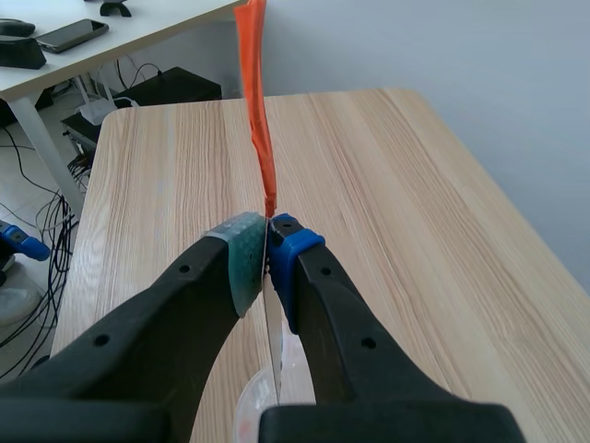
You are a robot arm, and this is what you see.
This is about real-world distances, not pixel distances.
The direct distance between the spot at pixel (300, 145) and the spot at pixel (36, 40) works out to 64 cm.
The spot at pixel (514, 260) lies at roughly 46 cm from the camera.
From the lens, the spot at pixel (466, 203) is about 53 cm away.
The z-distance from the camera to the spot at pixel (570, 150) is 76 cm.
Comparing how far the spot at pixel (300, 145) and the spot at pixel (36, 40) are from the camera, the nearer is the spot at pixel (300, 145).
